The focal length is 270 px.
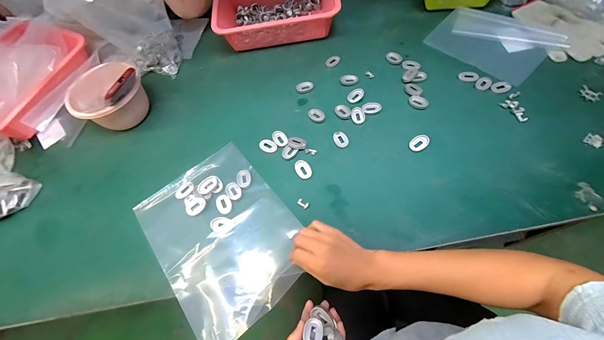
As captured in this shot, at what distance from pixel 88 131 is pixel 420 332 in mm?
758

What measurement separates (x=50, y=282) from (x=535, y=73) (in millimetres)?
1003

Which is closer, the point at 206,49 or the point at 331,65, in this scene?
the point at 331,65

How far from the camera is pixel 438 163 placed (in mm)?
477

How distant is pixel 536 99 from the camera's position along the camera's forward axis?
0.512 m

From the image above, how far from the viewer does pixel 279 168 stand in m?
0.502

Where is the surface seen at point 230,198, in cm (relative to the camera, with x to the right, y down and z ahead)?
(-12.9, 5.2, 48.7)

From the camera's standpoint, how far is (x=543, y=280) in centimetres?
29.1

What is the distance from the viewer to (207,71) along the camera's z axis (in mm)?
677

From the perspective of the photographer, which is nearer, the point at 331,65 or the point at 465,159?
the point at 465,159

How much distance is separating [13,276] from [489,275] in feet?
2.493

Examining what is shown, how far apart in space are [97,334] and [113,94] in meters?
0.996

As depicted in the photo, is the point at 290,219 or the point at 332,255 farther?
the point at 290,219

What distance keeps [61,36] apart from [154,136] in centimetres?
35.9

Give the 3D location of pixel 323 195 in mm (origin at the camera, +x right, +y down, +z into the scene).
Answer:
(39, 45, 474)

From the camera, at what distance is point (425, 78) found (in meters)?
0.574

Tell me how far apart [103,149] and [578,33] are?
41.74 inches

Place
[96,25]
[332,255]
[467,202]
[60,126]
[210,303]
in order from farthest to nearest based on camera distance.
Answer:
[60,126] > [96,25] > [467,202] > [210,303] > [332,255]

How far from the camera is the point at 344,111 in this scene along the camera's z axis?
21.77 inches

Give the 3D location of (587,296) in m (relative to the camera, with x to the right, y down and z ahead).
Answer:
(0.274, 0.121, 0.254)

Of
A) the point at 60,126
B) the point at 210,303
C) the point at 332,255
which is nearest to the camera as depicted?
the point at 332,255

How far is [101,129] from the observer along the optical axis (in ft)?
1.973

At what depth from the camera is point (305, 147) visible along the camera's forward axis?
520mm
